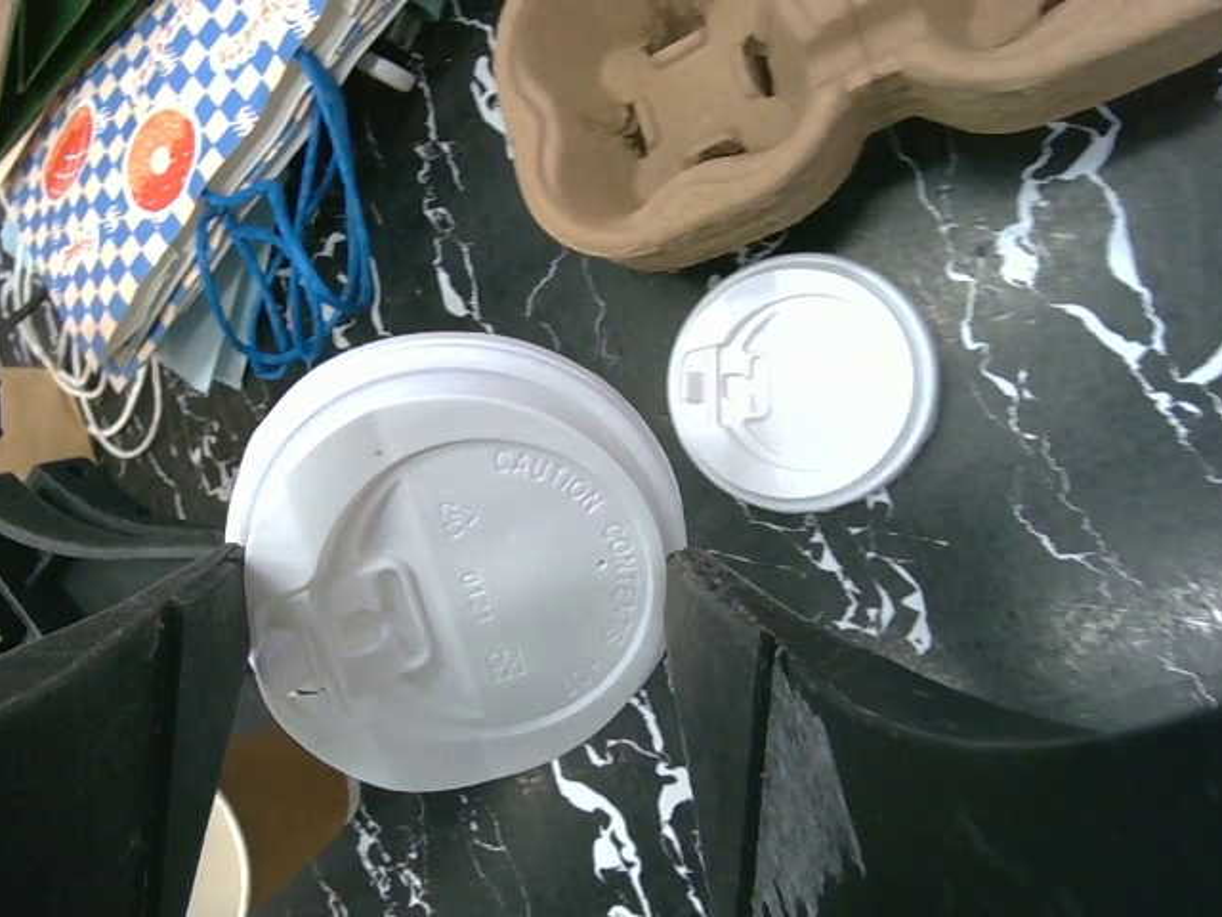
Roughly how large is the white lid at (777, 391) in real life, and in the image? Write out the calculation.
Real size ≈ 8.5 cm
Edge pixels: (676, 425), (930, 340)
Size in pixels = √((930 − 676)² + (425 − 340)²) = 268 px
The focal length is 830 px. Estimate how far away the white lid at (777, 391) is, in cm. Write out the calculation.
Distance = focal length × real size / size in pixels = 830 × 8.5 / 268 = 26.3 cm
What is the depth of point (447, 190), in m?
0.383
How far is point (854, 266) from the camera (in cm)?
27.2
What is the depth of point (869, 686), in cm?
8.3
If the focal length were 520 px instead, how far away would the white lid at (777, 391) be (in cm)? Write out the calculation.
Distance = focal length × real size / size in pixels = 520 × 8.5 / 268 = 16.5 cm
